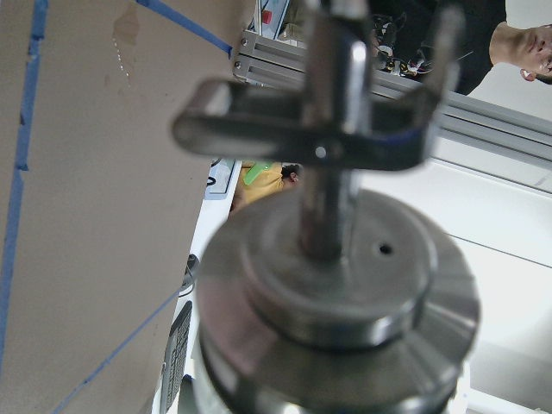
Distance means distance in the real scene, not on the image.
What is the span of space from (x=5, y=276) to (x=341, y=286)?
0.253m

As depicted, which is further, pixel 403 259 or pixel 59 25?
pixel 59 25

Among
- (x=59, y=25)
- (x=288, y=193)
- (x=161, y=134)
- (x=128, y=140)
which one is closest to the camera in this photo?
(x=288, y=193)

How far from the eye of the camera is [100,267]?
39.2 centimetres

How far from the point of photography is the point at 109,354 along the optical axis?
0.485 m

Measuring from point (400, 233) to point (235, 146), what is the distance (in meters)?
0.063

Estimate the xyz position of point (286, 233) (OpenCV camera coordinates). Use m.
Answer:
(0.003, 0.009, 0.130)

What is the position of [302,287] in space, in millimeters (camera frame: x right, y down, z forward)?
(7, 24, 115)

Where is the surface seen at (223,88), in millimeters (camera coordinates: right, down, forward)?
(-16, -36, 121)

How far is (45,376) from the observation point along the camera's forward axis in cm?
35.7

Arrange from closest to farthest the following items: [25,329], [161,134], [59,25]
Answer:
[59,25] < [25,329] < [161,134]

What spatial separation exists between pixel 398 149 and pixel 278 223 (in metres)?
0.048

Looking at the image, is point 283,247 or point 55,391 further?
point 55,391

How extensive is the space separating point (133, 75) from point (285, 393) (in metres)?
0.311

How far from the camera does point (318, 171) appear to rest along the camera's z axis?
0.108 metres

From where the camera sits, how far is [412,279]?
11.7 cm

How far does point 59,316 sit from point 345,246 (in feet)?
1.056

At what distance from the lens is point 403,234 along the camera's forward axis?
0.130 meters

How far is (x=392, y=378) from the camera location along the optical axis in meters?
0.106

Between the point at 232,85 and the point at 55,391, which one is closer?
the point at 232,85

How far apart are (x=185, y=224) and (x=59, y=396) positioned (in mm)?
284

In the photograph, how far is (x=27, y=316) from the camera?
304mm

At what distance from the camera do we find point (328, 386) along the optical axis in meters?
0.104
